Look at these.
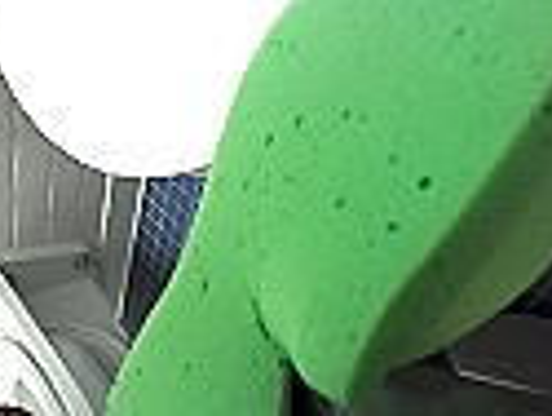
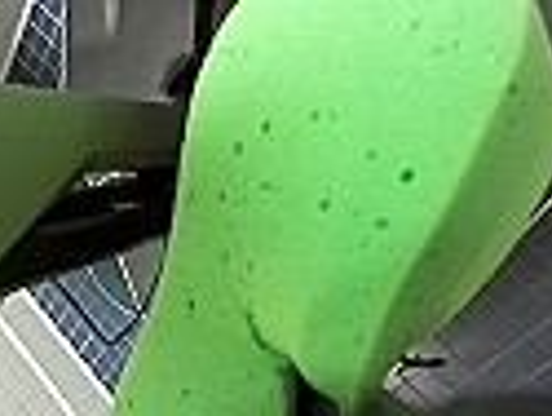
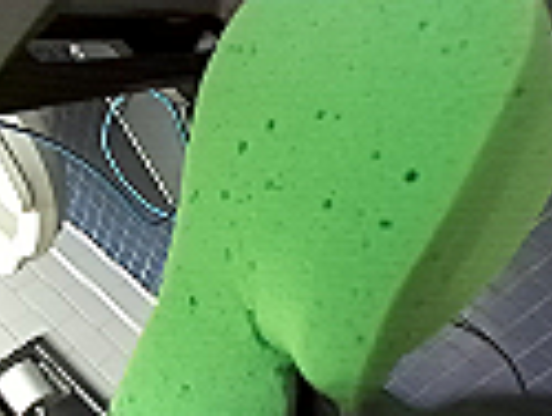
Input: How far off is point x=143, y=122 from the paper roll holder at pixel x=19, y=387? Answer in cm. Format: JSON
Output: {"estimate_cm": 71.3}
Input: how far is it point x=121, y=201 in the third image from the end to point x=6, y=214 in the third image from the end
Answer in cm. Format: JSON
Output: {"estimate_cm": 29.2}
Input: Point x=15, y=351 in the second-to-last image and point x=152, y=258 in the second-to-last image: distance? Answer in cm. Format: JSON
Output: {"estimate_cm": 77.2}
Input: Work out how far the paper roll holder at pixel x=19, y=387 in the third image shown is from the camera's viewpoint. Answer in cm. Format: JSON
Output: {"estimate_cm": 82.5}
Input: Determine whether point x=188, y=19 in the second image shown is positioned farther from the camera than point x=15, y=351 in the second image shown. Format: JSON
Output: {"estimate": false}
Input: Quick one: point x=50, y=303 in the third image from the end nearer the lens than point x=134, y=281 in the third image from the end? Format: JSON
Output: {"estimate": true}
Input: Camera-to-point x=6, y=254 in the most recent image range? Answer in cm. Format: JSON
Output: {"estimate_cm": 62.7}
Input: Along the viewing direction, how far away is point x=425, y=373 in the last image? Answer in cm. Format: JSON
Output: {"estimate_cm": 78.9}
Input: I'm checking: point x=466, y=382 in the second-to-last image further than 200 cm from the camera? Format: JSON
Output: {"estimate": false}
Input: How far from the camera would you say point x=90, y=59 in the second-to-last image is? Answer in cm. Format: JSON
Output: {"estimate_cm": 53.2}
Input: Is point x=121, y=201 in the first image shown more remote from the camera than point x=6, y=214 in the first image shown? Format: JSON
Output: {"estimate": true}
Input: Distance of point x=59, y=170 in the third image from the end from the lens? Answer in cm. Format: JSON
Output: {"estimate_cm": 90.0}
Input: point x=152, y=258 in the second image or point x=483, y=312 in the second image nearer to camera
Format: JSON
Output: {"estimate": "point x=152, y=258 in the second image"}
